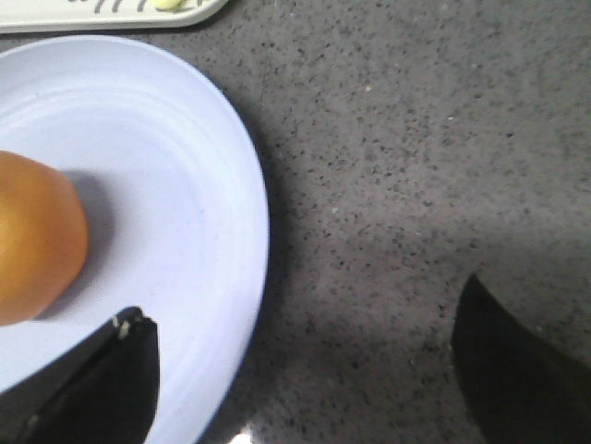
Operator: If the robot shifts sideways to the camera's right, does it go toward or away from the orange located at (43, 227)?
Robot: away from
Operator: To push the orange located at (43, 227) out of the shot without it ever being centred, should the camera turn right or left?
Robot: right
